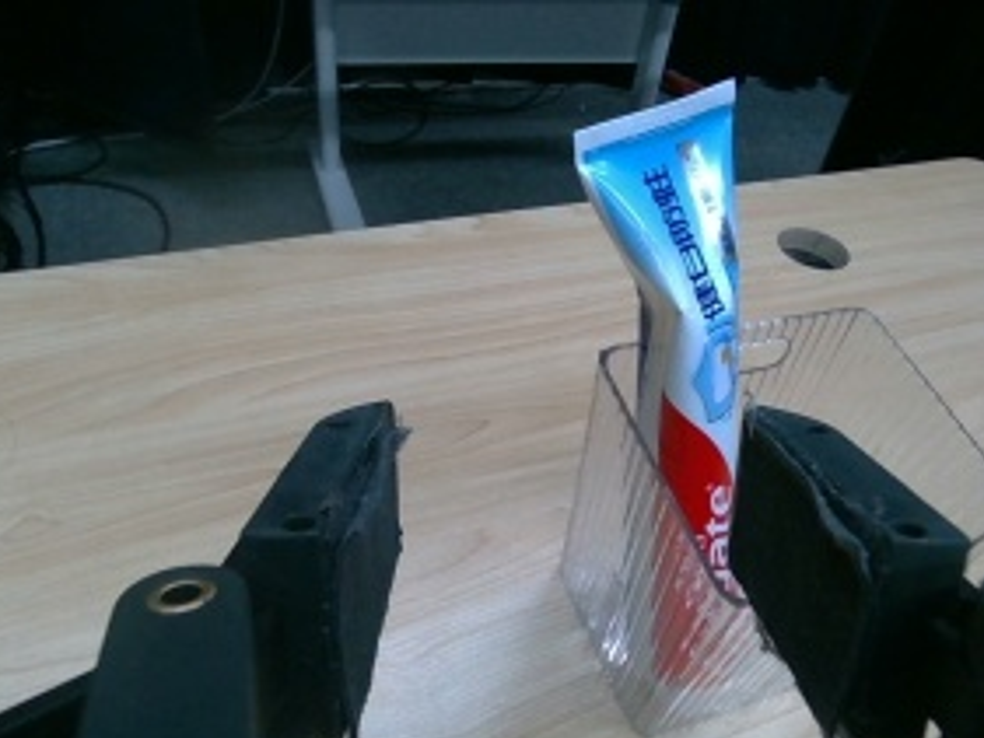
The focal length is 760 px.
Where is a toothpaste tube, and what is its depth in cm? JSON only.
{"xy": [656, 166], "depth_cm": 19.8}
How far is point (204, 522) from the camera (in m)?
0.316
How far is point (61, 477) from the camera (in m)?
0.324
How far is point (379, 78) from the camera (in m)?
1.969
